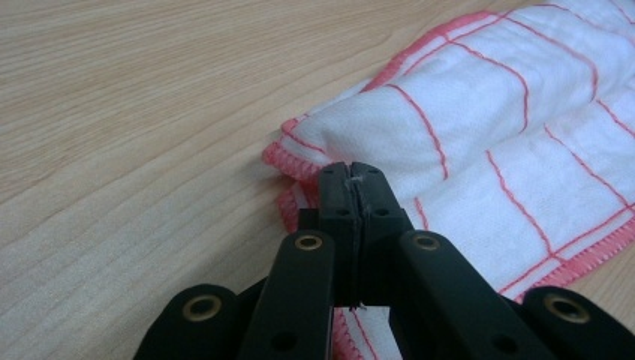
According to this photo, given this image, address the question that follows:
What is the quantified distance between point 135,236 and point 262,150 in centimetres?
5.3

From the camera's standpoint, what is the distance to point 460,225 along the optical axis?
0.129m

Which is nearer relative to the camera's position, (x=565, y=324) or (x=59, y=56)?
(x=565, y=324)

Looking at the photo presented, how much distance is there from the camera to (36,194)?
4.13 inches

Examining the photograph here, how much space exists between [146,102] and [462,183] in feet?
0.423

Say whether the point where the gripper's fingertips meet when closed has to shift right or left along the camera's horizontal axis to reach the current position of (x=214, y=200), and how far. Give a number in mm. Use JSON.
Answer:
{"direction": "left", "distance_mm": 46}

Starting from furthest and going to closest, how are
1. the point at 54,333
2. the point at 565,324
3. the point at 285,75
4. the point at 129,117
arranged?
the point at 285,75 → the point at 129,117 → the point at 54,333 → the point at 565,324

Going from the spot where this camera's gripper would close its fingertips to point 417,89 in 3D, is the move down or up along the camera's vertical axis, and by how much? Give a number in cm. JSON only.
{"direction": "up", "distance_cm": 3.7}

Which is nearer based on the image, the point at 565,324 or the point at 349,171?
the point at 565,324

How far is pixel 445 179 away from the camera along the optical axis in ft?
0.396

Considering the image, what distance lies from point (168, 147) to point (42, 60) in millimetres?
64

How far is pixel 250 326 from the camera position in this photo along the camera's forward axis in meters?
0.052

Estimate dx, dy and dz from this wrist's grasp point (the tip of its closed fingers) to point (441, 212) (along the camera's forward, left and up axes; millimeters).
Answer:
(7, -36, -4)

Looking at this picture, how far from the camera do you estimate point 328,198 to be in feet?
0.272

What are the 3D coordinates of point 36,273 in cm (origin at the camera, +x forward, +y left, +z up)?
(9.5, 8.3, -2.7)

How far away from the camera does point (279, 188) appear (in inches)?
4.44

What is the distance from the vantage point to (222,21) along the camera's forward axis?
0.509ft

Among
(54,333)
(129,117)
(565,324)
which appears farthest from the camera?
(129,117)

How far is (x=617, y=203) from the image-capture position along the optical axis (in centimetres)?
14.9

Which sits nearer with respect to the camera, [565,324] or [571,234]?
[565,324]

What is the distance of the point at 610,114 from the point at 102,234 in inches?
9.57

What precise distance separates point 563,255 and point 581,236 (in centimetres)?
1.5

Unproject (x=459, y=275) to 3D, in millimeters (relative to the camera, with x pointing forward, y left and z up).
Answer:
(61, -27, -18)

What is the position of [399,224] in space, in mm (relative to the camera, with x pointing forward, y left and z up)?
(76, -19, -10)

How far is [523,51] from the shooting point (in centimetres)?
14.9

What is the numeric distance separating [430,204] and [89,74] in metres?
0.142

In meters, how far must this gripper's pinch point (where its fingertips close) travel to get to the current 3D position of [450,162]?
0.040
